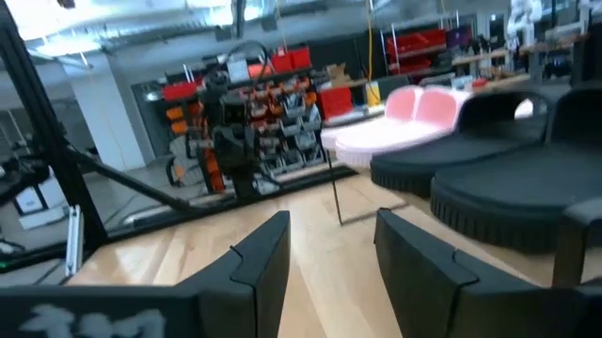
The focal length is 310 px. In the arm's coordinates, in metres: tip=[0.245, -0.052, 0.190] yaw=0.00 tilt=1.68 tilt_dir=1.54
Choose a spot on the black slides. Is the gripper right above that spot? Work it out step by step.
Black slides: at (508, 183)
Where the gripper would land: (346, 291)
Gap right in the picture ≈ 0.102 m
Gap up in the picture ≈ 0.062 m
Picture right, in the arm's axes = (cos(yaw), sin(yaw)) = (cos(0.00), sin(0.00)) = (1.000, 0.000)
Picture up, in the arm's axes = (-sin(yaw), cos(yaw)) = (0.000, 1.000)
Move = gap right × picture right + gap up × picture up = 0.102 × (1.000, 0.000) + 0.062 × (0.000, 1.000) = (0.102, 0.062) m
Target = tip + move = (0.245, -0.052) + (0.102, 0.062) = (0.347, 0.010) m
Distance to move = √(0.102² + 0.062²) = 0.119 m
Lined up (within 0.02 m)? 0.119 ≥ 0.02, so no
